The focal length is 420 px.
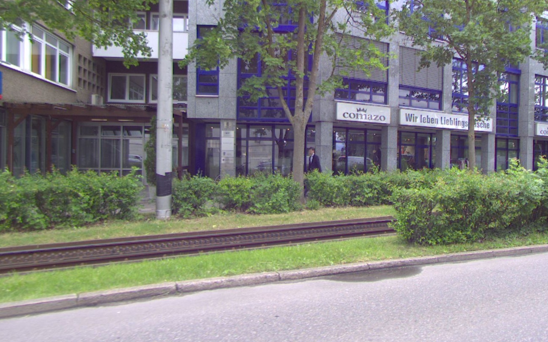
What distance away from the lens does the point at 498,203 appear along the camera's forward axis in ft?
26.0

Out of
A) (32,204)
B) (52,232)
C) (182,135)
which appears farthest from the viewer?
(182,135)

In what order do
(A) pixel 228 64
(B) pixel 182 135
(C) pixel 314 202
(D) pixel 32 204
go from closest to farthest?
(D) pixel 32 204
(C) pixel 314 202
(A) pixel 228 64
(B) pixel 182 135

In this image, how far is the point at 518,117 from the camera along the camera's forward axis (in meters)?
24.8

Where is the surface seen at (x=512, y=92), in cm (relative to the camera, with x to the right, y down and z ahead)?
(1475, -468, 2507)

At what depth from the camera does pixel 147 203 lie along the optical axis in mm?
12496

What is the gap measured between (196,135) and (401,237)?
13.8 meters

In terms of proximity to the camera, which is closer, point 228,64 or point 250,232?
point 250,232

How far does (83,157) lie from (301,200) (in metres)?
13.6

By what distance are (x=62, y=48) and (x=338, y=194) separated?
14.7m

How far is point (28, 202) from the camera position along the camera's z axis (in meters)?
8.58

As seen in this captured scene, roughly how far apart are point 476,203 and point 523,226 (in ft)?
6.25

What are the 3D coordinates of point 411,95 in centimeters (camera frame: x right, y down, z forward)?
(673, -354, 2007)

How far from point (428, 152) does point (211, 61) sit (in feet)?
54.1

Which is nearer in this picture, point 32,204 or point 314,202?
point 32,204

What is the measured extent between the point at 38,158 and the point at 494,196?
16476 mm

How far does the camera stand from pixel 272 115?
1790 cm

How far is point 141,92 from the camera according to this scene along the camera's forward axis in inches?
921

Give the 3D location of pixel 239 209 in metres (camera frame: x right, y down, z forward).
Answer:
(-0.85, 0.96, 10.81)

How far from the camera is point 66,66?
19224 mm

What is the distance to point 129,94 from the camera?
1053 inches

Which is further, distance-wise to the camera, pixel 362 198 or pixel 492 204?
pixel 362 198

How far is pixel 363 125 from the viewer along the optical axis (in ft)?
72.1
